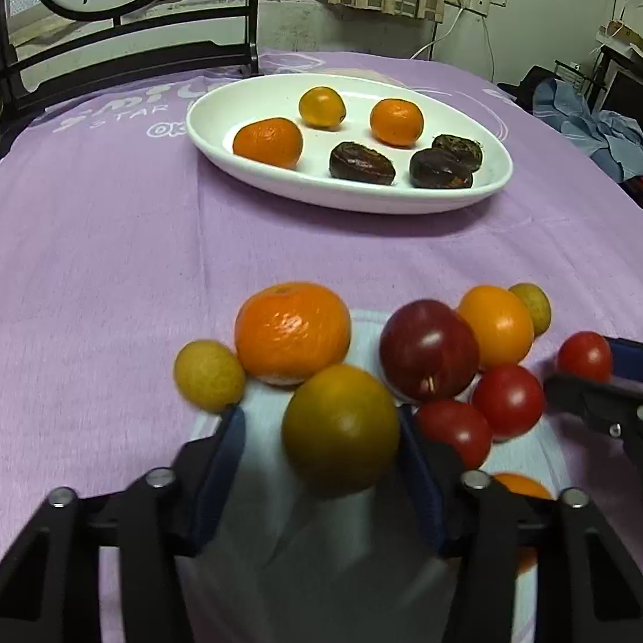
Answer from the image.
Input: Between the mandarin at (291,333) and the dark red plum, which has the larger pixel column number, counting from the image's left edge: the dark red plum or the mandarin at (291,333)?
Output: The dark red plum.
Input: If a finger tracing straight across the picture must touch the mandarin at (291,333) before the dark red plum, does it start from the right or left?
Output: Left.
